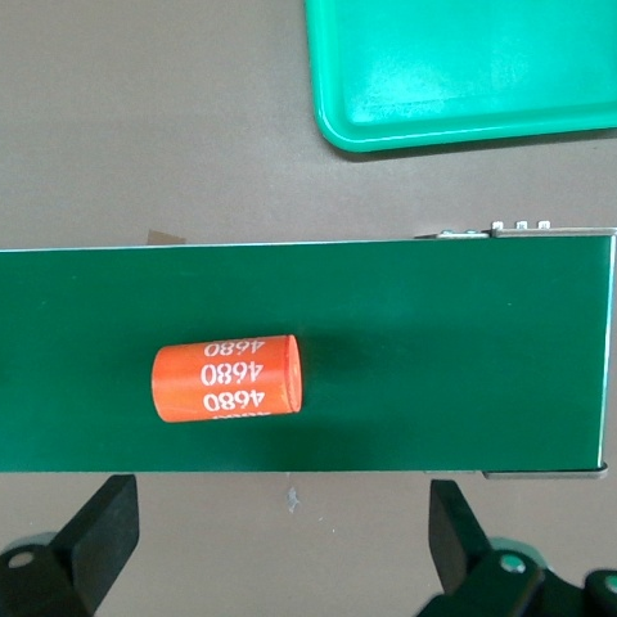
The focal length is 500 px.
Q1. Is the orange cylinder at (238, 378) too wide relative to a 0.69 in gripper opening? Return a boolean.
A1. true

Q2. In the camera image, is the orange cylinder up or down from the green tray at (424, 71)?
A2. down

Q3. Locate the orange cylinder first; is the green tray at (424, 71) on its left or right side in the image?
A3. right

